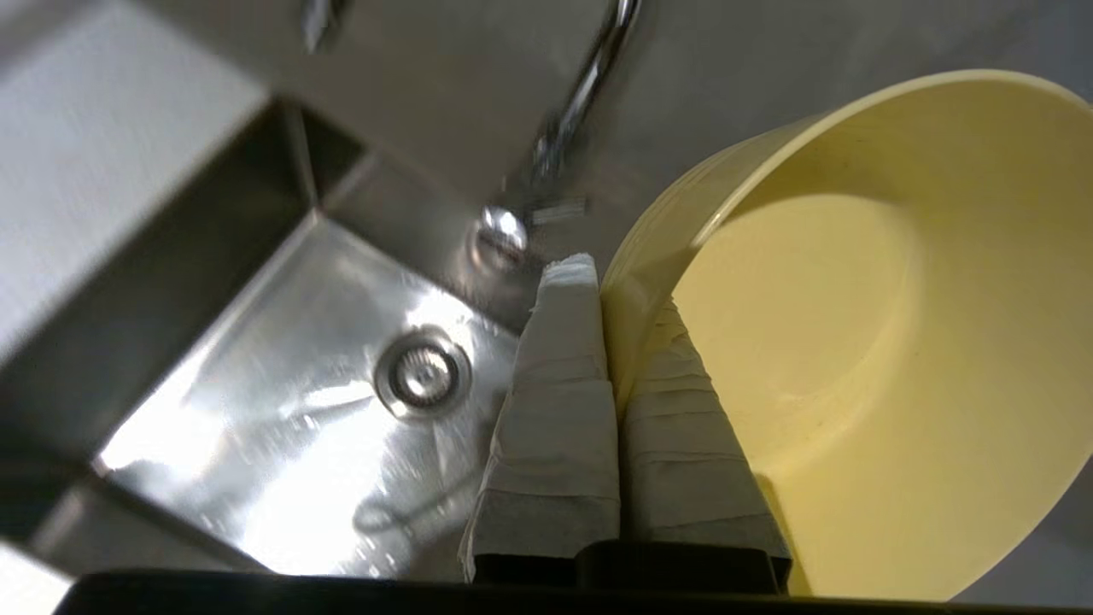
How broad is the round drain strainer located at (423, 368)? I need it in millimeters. ~117 millimeters
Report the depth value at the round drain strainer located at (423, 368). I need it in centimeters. ~70.3 centimeters
